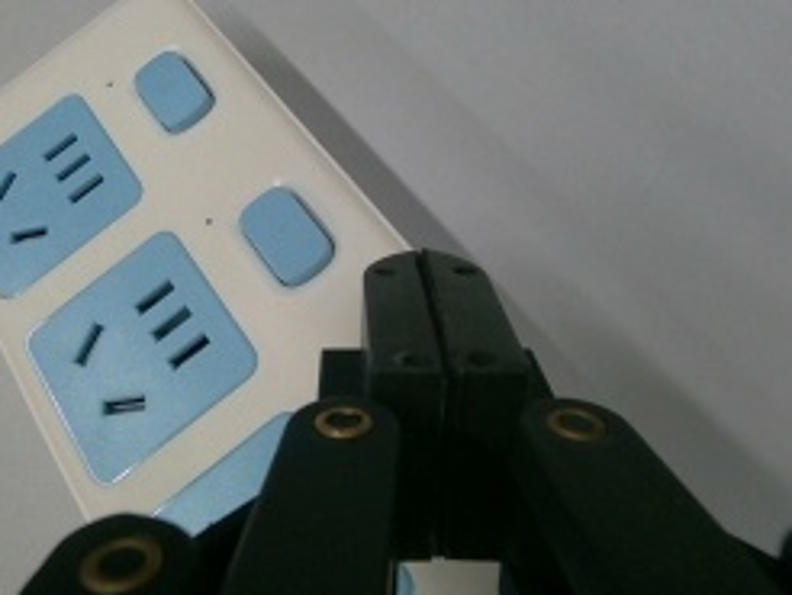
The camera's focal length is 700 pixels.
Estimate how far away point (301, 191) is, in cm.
12.6
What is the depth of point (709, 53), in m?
0.148
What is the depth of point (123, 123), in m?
0.141
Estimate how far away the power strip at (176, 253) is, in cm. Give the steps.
Actual size ≈ 6.9 cm
Edge pixels: (16, 374), (320, 146)
Apparent size = √((320 - 16)² + (374 - 146)²) = 380 px
Depth = focal length × actual size / apparent size = 700 × 6.9 / 380 = 12.7 cm
